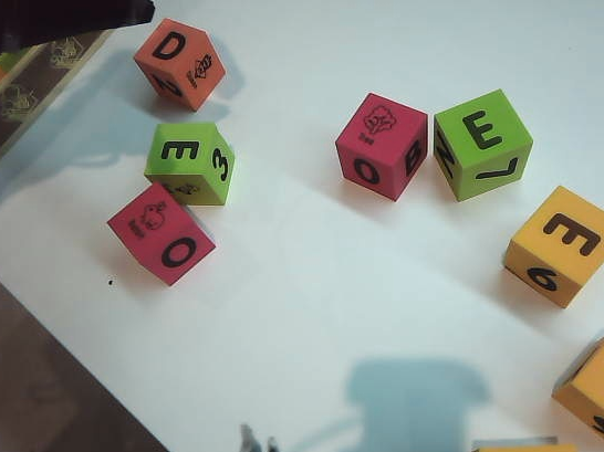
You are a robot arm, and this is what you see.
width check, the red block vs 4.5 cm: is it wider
yes
